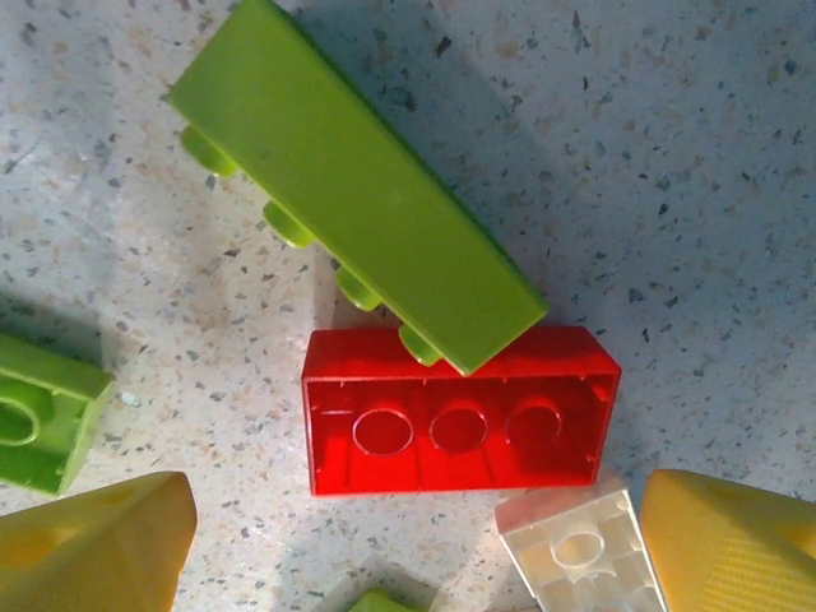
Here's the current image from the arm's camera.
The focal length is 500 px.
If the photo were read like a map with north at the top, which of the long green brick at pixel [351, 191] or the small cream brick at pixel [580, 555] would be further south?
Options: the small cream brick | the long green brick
the small cream brick
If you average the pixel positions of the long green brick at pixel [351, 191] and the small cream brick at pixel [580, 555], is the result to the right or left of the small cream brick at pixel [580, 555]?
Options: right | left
left
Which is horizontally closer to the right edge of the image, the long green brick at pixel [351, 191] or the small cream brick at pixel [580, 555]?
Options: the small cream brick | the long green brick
the small cream brick
